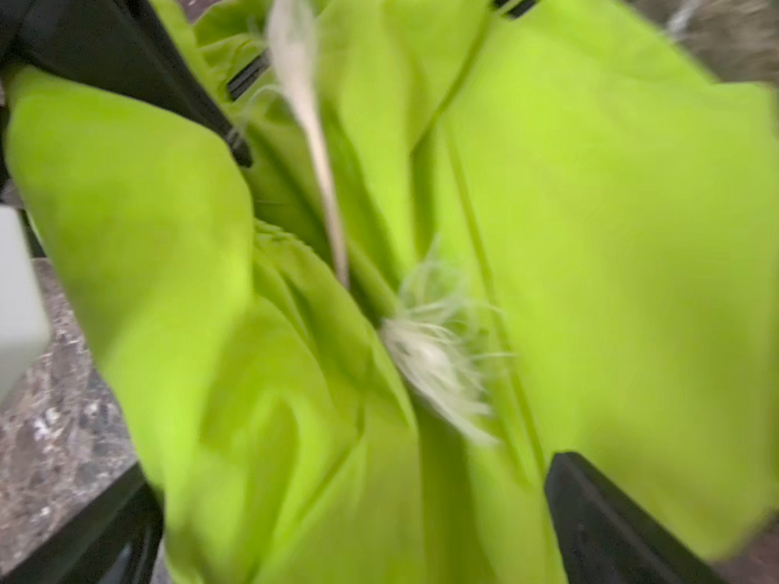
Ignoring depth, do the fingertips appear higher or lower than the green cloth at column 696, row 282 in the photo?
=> Lower
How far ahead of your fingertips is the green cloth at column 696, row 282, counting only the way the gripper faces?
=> 5.6 centimeters
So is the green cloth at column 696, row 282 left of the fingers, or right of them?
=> Right
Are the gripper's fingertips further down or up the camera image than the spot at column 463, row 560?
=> Up
